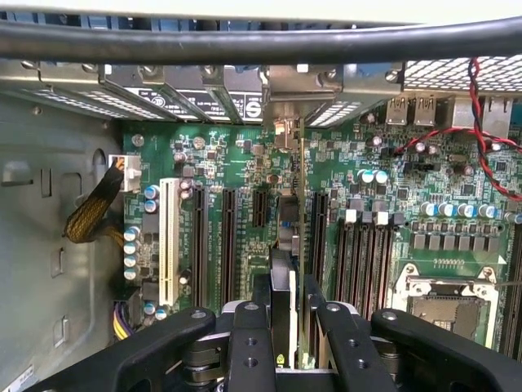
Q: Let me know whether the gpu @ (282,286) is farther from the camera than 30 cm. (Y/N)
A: N
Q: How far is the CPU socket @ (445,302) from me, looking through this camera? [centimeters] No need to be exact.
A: 23 cm
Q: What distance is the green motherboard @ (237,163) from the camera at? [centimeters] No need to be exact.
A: 22 cm
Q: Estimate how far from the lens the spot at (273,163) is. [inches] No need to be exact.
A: 9 in
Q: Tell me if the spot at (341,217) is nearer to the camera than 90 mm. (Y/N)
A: N
